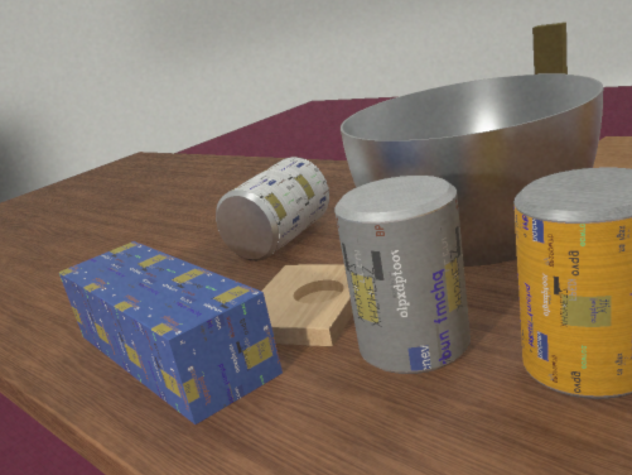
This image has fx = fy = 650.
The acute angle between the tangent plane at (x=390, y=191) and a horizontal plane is 0°.
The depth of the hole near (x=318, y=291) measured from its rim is 1.0 cm.
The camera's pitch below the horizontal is 20°.
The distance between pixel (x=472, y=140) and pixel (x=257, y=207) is 21.4 cm.
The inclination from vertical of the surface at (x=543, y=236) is 0°.
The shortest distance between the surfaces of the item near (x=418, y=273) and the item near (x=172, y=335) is 5.5 cm.
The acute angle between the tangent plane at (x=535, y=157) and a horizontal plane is 85°.
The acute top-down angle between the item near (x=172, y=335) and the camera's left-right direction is 50°.
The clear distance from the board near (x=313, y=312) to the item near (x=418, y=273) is 2.1 cm.
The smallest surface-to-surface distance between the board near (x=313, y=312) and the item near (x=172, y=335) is 0.5 cm.
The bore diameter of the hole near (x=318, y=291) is 4.1 cm.
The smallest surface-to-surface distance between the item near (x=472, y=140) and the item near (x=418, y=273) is 6.4 cm.
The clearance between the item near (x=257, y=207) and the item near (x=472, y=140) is 5.6 cm.
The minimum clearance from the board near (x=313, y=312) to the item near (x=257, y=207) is 4.3 cm.
